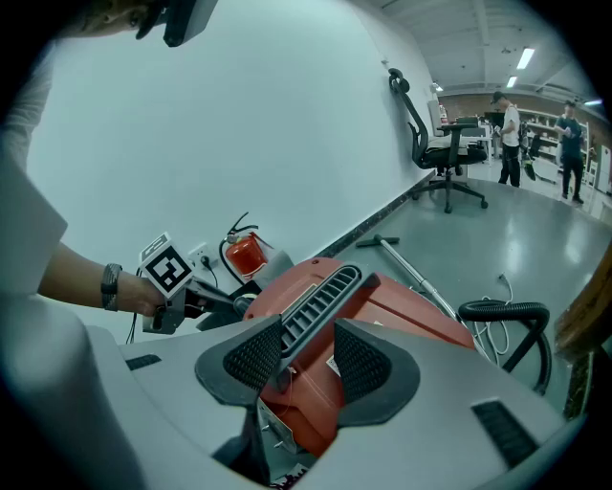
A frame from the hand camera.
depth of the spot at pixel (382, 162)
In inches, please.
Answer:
35.2
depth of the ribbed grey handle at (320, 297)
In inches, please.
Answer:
4.9
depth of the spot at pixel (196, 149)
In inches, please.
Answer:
15.6
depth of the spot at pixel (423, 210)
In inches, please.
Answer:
38.8
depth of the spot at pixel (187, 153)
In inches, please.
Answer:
15.1
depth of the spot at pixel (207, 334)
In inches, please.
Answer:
2.6
